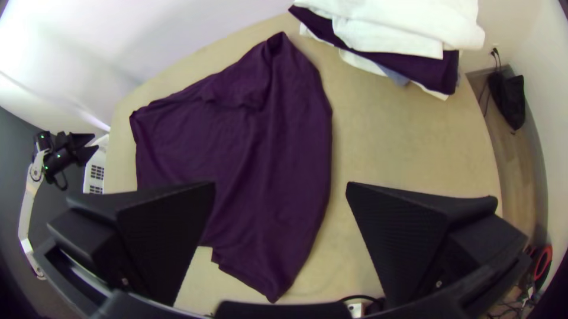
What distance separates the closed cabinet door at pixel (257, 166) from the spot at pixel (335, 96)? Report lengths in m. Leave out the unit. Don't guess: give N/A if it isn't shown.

N/A

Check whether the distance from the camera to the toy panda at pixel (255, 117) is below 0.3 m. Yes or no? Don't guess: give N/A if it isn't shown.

N/A

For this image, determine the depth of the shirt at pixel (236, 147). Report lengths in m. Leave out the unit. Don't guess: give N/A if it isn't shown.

0.391

